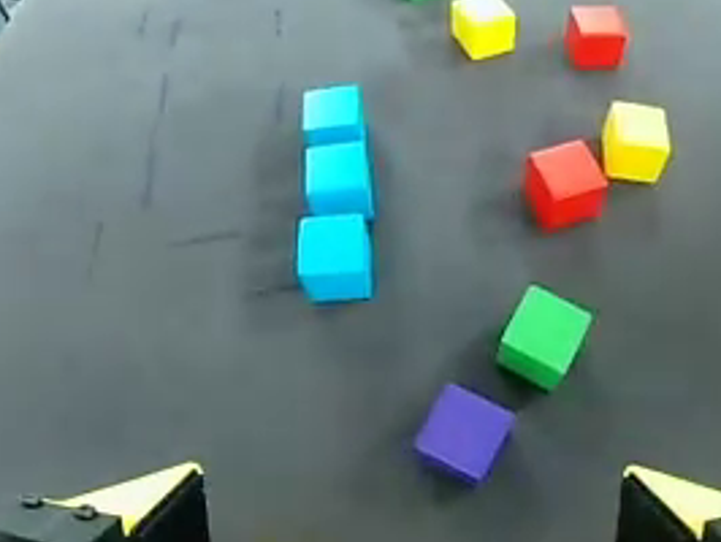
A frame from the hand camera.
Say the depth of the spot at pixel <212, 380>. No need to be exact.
approximately 11 inches
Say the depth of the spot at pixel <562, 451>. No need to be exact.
approximately 9 inches
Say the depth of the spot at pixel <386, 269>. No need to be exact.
approximately 11 inches
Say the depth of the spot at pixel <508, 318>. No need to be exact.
approximately 10 inches
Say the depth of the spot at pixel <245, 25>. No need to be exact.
approximately 15 inches
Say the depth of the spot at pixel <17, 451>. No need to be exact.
approximately 10 inches
